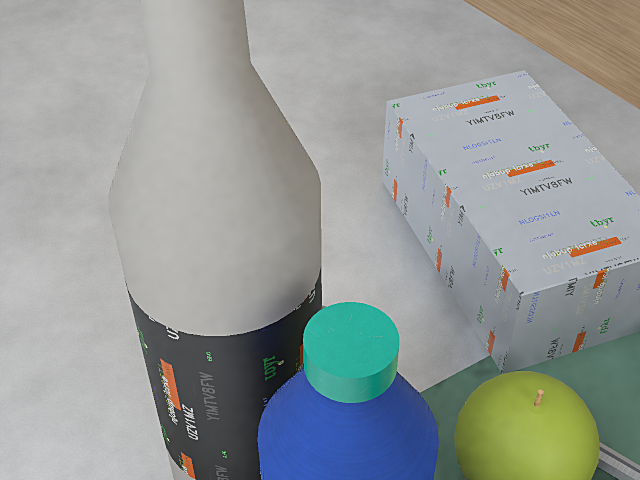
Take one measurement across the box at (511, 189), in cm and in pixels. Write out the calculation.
True size: about 18.4 cm
Opposite edges: (448, 87), (605, 341)
Size in pixels = sqrt((605 - 448)^2 + (341 - 87)^2) = 299 px
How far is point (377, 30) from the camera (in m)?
0.728
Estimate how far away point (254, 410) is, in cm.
34.8
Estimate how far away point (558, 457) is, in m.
0.384
